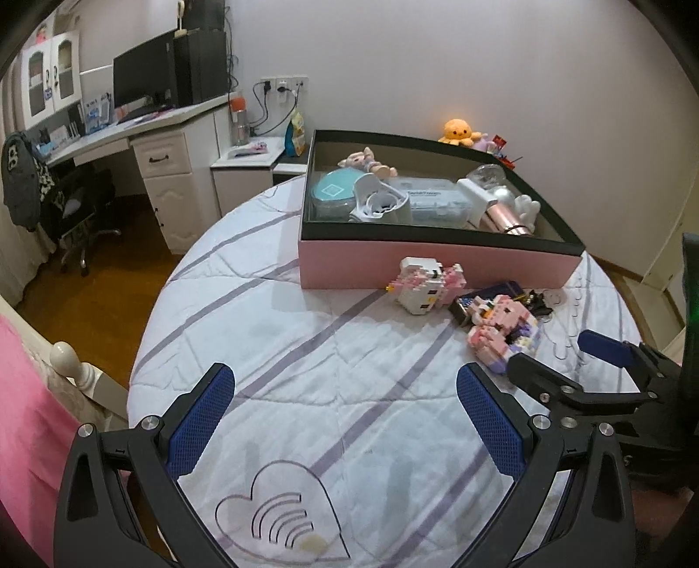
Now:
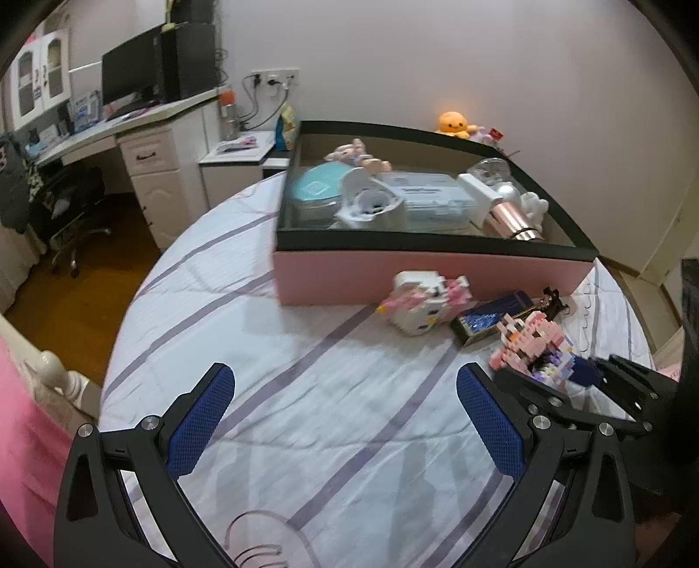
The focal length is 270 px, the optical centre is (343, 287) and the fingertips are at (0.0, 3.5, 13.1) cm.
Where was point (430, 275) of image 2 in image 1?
[430, 261]
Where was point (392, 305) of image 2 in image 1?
[398, 285]
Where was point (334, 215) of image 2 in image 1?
[350, 213]
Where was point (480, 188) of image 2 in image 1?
[477, 191]
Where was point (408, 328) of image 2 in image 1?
[412, 307]
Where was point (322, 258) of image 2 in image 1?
[340, 246]
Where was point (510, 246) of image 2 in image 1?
[502, 240]
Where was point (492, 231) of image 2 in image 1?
[487, 229]
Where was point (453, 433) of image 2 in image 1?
[452, 395]
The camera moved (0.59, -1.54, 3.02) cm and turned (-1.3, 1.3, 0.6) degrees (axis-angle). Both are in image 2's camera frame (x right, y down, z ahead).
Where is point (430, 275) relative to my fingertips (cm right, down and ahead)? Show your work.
In image 1: (430, 261)
Lens distortion: small
Without the rotation = (430, 261) rotated by (1.3, -1.3, -0.6) degrees = (423, 254)
Shift in y = 254 − 275 = -21 px
Pixels from centre = 254 − 287 = -33 px
Depth = (focal length × move down − pixels from centre × move ahead) / shift = (270 × (-1.54) − (-33) × 3.02) / (-21) = (-415.8 − (-99.66)) / (-21) = -316.14 / (-21) = 15.1 cm
Right of the camera ≈ 5.0 cm
Down from the camera ≈ -0.7 cm
From the fingertips = (right, down, depth) − fingertips = (5.0, -0.7, 15.1) − (0.0, 3.5, 13.1) = (5.0, -4.2, 2.0) cm
Between the fingers? no
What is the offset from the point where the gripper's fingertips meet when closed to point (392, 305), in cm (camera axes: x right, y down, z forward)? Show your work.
In image 1: (398, 285)
Lens distortion: small
Without the rotation = (398, 285) rotated by (1.3, -1.3, -0.6) degrees = (392, 278)
Shift in y = 278 − 305 = -27 px
Pixels from centre = 278 − 287 = -9 px
Depth = (focal length × move down − pixels from centre × move ahead) / shift = (270 × (-1.54) − (-9) × 3.02) / (-27) = (-415.8 − (-27.18)) / (-27) = -388.62 / (-27) = 14.4 cm
Right of the camera = (x − centre x) × depth / focal length = (392 − 343) × 14.4 / 270 = 2.6 cm
Down from the camera = (y − centre y) × depth / focal length = (305 − 287) × 14.4 / 270 = 1.0 cm
From the fingertips = (right, down, depth) − fingertips = (2.6, 1.0, 14.4) − (0.0, 3.5, 13.1) = (2.6, -2.5, 1.3) cm
Between the fingers? no
